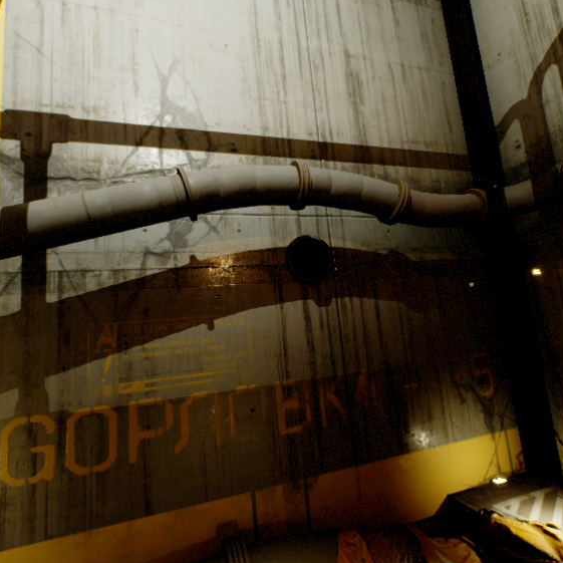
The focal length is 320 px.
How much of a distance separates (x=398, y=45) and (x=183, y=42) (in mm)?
4383

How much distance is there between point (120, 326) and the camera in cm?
440

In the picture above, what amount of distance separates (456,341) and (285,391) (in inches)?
132

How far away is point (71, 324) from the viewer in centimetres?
424

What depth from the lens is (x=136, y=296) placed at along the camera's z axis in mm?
4515

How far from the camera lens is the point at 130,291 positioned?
14.8 feet

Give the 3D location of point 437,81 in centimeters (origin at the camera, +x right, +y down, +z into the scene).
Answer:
(331, -424, 683)

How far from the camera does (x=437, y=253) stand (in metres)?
6.06

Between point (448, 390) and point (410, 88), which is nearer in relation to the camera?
point (448, 390)

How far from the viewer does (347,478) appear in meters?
4.87

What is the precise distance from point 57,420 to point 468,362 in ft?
21.3

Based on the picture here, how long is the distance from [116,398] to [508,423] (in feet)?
21.8

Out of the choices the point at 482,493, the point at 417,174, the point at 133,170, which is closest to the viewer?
the point at 133,170

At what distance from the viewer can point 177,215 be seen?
3823 millimetres

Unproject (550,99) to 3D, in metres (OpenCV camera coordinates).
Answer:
(4.53, -3.05, 5.37)

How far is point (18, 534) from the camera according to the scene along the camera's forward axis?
3736mm

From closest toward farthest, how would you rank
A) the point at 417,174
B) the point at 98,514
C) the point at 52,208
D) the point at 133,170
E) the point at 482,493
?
the point at 52,208 → the point at 98,514 → the point at 133,170 → the point at 482,493 → the point at 417,174

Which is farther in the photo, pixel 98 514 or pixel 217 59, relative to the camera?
pixel 217 59

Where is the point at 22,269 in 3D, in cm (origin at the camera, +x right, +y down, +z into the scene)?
(-334, -15, 420)

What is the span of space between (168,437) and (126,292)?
204cm

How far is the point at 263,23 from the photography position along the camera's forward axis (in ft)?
19.3

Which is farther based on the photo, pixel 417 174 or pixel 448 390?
pixel 417 174

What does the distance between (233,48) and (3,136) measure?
3769 mm
